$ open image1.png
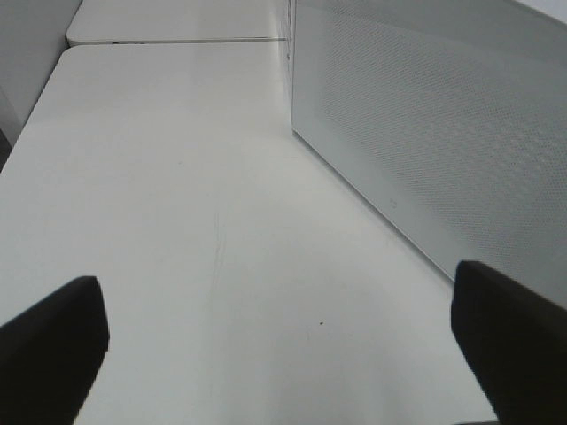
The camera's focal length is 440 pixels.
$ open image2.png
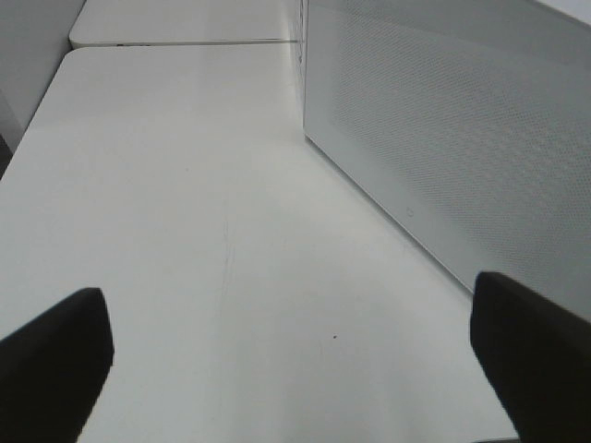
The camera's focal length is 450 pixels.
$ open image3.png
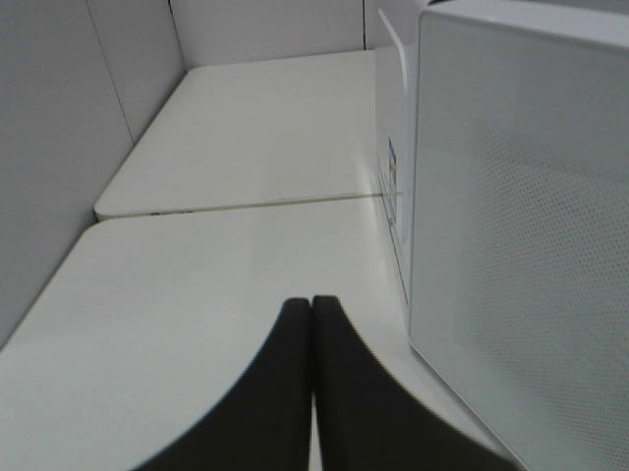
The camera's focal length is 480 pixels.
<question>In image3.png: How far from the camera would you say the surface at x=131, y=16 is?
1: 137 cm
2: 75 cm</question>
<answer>2</answer>
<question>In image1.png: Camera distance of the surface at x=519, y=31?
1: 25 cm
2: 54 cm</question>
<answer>1</answer>
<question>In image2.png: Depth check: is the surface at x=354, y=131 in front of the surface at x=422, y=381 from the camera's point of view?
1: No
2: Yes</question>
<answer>1</answer>
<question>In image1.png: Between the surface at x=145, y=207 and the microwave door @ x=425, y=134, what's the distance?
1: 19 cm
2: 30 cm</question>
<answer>2</answer>
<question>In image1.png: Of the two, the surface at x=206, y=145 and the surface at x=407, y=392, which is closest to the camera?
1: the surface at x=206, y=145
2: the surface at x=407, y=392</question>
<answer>2</answer>
